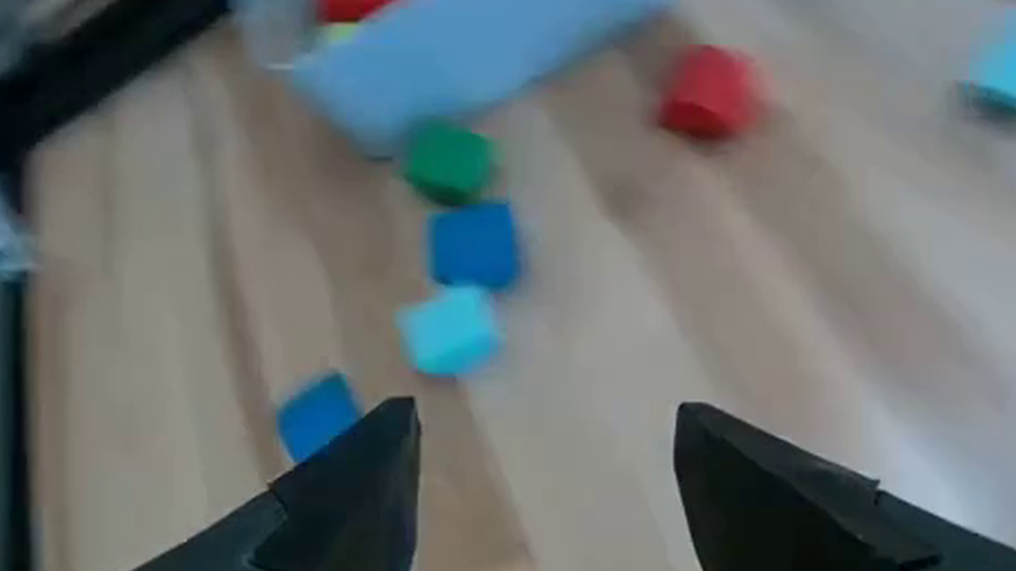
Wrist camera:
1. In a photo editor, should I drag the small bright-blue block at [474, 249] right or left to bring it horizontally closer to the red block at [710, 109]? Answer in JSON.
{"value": "right"}
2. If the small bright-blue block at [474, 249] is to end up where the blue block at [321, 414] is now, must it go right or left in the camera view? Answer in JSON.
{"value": "left"}
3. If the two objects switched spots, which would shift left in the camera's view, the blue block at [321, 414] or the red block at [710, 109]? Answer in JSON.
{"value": "the red block"}
